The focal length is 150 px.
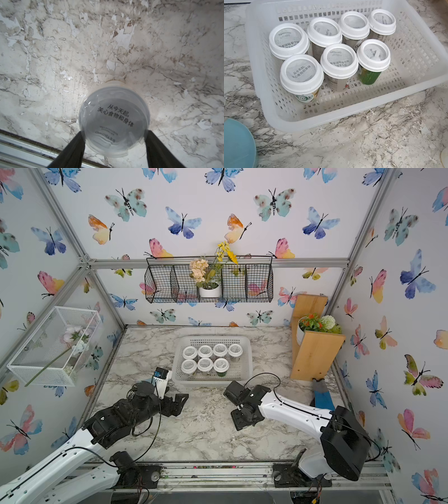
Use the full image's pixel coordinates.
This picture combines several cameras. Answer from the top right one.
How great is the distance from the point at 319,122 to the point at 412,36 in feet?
0.937

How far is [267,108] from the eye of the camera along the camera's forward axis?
0.211 meters

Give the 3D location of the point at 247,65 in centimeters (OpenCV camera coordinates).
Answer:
(-19.3, -3.4, 38.6)

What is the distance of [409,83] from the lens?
13.90 inches

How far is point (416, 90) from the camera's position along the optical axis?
0.243 metres

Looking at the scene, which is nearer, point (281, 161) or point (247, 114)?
point (281, 161)

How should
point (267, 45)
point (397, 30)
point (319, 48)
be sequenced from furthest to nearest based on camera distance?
point (397, 30) > point (319, 48) > point (267, 45)

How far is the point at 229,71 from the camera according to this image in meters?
0.374

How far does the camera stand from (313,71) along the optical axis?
27.4 cm

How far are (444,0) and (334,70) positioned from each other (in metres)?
0.656

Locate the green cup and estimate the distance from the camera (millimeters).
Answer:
(369, 75), 322 millimeters

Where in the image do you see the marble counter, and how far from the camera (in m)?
(352, 156), 0.279 m

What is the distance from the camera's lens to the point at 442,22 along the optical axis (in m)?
0.546

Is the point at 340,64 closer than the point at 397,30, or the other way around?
the point at 340,64

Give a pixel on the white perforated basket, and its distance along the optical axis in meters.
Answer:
(349,97), 0.349 meters

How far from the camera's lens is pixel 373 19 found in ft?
1.157

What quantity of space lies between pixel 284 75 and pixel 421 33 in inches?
11.42

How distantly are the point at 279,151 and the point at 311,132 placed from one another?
6.2 cm

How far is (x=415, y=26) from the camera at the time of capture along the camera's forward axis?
1.115 feet

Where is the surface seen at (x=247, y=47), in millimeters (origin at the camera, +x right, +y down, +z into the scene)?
(-205, -77, 415)
